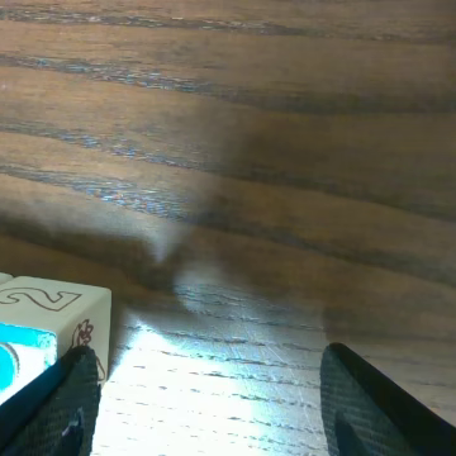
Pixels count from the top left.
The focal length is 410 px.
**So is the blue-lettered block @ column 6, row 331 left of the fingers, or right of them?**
left

